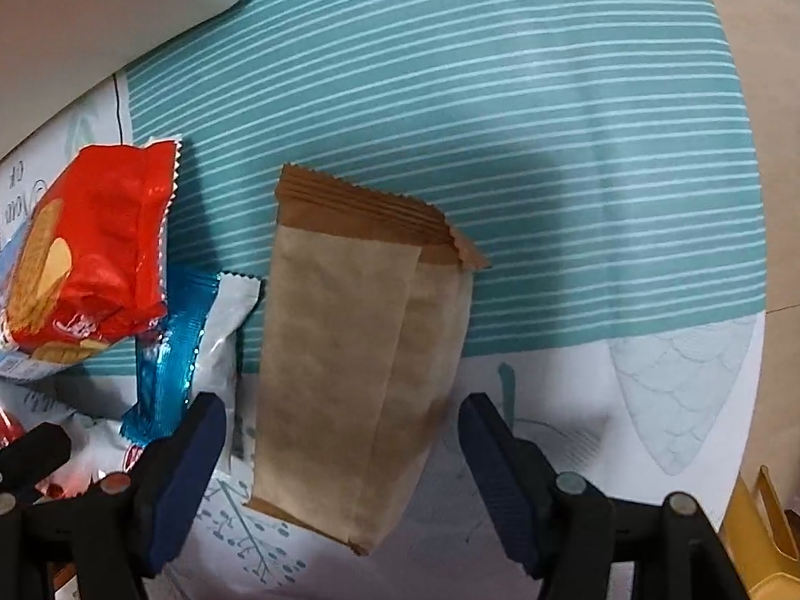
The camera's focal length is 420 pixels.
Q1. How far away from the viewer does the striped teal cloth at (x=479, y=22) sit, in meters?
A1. Estimated at 0.097 meters.

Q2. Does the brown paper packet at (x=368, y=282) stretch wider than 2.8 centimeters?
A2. yes

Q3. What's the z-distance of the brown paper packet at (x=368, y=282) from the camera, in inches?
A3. The camera is 4.4 inches from the brown paper packet at (x=368, y=282).

